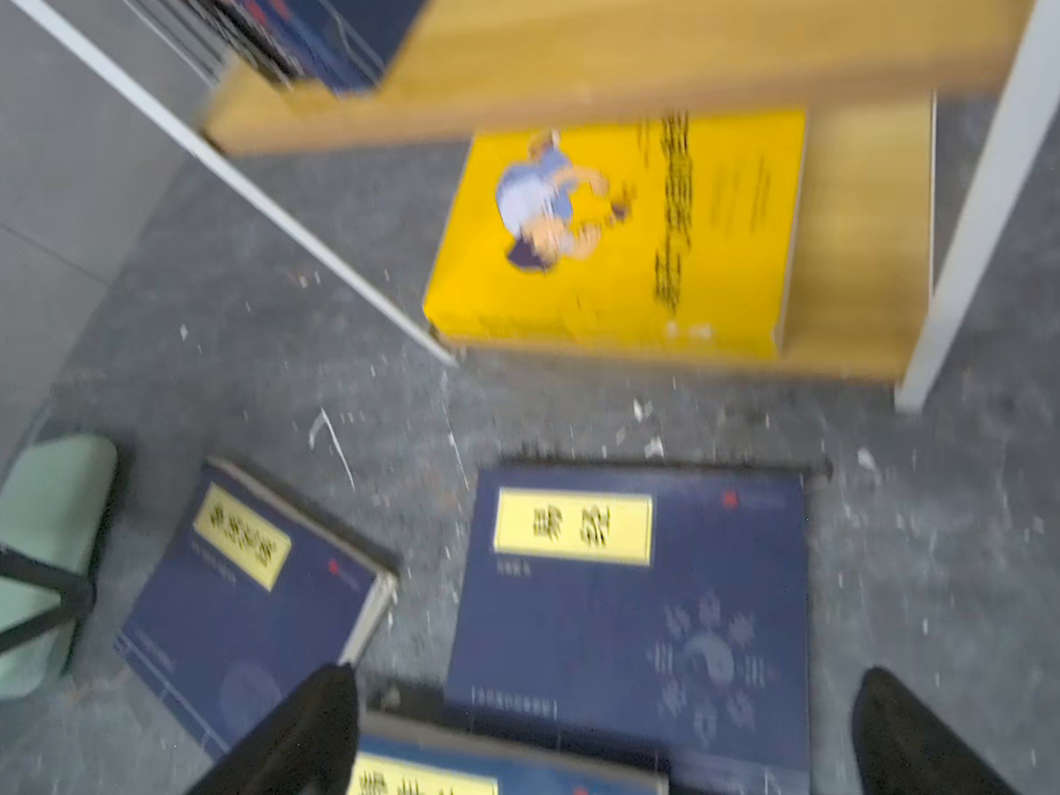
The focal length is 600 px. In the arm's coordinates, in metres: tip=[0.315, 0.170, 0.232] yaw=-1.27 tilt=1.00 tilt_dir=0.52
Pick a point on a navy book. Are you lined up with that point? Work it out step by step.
Navy book: pixel (632, 619)
Going straight down, the gripper lands at: (744, 695)
Error right in the picture ≈ -0.053 m
Error up in the picture ≈ 0.032 m
Picture right, in the arm's axes = (cos(yaw), sin(yaw)) = (cos(-1.27), sin(-1.27)) = (0.296, -0.955)
Picture up, in the arm's axes = (-sin(yaw), cos(yaw)) = (0.955, 0.296)
Move = error right · picture right + error up · picture up = -0.053 · (0.296, -0.955) + 0.032 · (0.955, 0.296) = (0.015, 0.060) m
Target = tip + move = (0.315, 0.170) + (0.015, 0.060) = (0.330, 0.230) m
Length of the move = √(0.015² + 0.060²) = 0.062 m
Lined up (within 0.02 m)? 0.062 ≥ 0.02, so no
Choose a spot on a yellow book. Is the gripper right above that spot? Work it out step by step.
Yellow book: pixel (619, 234)
Going straight down, the gripper lands at: (744, 695)
Error right in the picture ≈ -0.038 m
Error up in the picture ≈ 0.212 m
Picture right, in the arm's axes = (cos(yaw), sin(yaw)) = (cos(-1.27), sin(-1.27)) = (0.296, -0.955)
Picture up, in the arm's axes = (-sin(yaw), cos(yaw)) = (0.955, 0.296)
Move = error right · picture right + error up · picture up = -0.038 · (0.296, -0.955) + 0.212 · (0.955, 0.296) = (0.191, 0.099) m
Target = tip + move = (0.315, 0.170) + (0.191, 0.099) = (0.506, 0.269) m
Length of the move = √(0.191² + 0.099²) = 0.215 m
Lined up (within 0.02 m)? 0.215 ≥ 0.02, so no
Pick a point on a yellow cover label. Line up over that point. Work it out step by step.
Yellow cover label: pixel (241, 534)
Going straight down, the gripper lands at: (744, 695)
Error right in the picture ≈ -0.323 m
Error up in the picture ≈ 0.092 m
Picture right, in the arm's axes = (cos(yaw), sin(yaw)) = (cos(-1.27), sin(-1.27)) = (0.296, -0.955)
Picture up, in the arm's axes = (-sin(yaw), cos(yaw)) = (0.955, 0.296)
Move = error right · picture right + error up · picture up = -0.323 · (0.296, -0.955) + 0.092 · (0.955, 0.296) = (-0.008, 0.336) m
Target = tip + move = (0.315, 0.170) + (-0.008, 0.336) = (0.307, 0.506) m
Length of the move = √((-0.008)² + 0.336²) = 0.336 m
Lined up to begin with (within 0.02 m)? 0.336 ≥ 0.02, so no
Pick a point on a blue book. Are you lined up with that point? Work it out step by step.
Blue book: pixel (264, 601)
Going straight down, the gripper lands at: (744, 695)
Error right in the picture ≈ -0.292 m
Error up in the picture ≈ 0.051 m
Picture right, in the arm's axes = (cos(yaw), sin(yaw)) = (cos(-1.27), sin(-1.27)) = (0.296, -0.955)
Picture up, in the arm's axes = (-sin(yaw), cos(yaw)) = (0.955, 0.296)
Move = error right · picture right + error up · picture up = -0.292 · (0.296, -0.955) + 0.051 · (0.955, 0.296) = (-0.038, 0.294) m
Target = tip + move = (0.315, 0.170) + (-0.038, 0.294) = (0.277, 0.464) m
Length of the move = √((-0.038)² + 0.294²) = 0.296 m
Lined up (within 0.02 m)? 0.296 ≥ 0.02, so no
